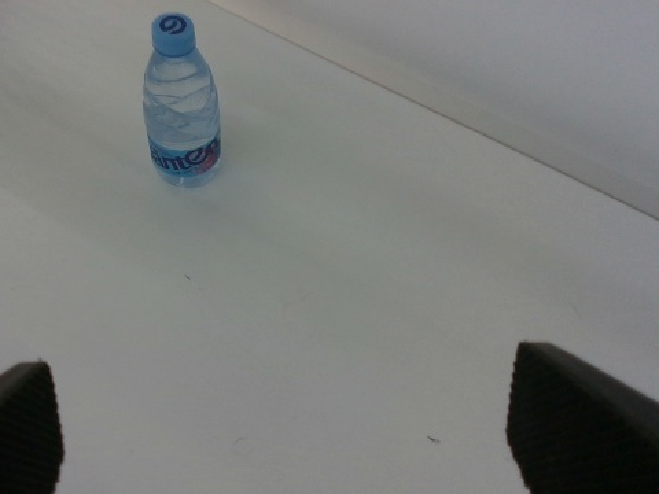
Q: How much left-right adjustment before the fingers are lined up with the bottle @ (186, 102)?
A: 6.8 cm left
